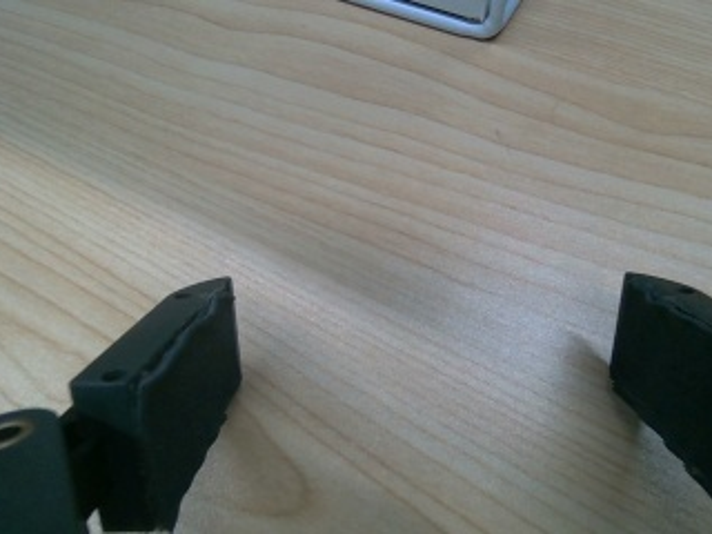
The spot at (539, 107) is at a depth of 13.7 centimeters.
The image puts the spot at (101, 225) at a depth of 12.4 centimeters.
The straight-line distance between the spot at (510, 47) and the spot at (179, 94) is 10.3 centimeters.
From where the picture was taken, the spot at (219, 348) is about 8.1 centimeters away.
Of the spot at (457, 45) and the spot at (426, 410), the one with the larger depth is the spot at (457, 45).
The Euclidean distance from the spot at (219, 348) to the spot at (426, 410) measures 4.4 centimeters.
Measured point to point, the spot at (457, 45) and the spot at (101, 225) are 11.6 centimeters apart.
